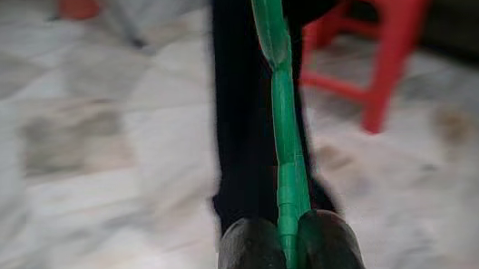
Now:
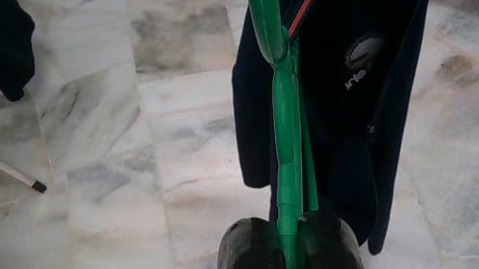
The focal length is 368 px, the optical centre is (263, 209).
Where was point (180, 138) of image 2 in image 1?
[75, 239]
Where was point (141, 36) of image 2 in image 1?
[29, 141]
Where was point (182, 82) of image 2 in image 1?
[76, 184]
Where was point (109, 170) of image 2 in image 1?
out of view
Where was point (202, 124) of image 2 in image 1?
[100, 223]
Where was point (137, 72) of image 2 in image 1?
[25, 175]
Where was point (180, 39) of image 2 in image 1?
[72, 142]
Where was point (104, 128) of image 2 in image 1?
out of view
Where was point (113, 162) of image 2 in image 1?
out of view
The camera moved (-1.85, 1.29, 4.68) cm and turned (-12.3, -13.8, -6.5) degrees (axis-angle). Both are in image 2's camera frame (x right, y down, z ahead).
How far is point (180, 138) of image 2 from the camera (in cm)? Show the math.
Match in image 1: (75, 239)
Lens distortion: small
Corrected for the turn = (75, 239) rotated by (12.3, 13.8, 6.5) degrees = (177, 145)
Disparity in y = 145 - 138 = 7 px, too small to triangulate
Depth by eye ≈ 97.8 cm
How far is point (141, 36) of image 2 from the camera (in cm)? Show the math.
Match in image 1: (29, 141)
Lens distortion: small
Corrected for the turn = (29, 141) rotated by (12.3, 13.8, 6.5) degrees = (140, 47)
Disparity in y = 47 - 36 = 11 px
Pixels from centre = 47 - 209 = -162 px
Depth = (focal length · move down - pixels from centre · move ahead) / disparity = (368 · 1.29 - (-162) · 4.68) / 11 = (474.72 - (-758.16)) / 11 = 1232.88 / 11 = 112.1 cm
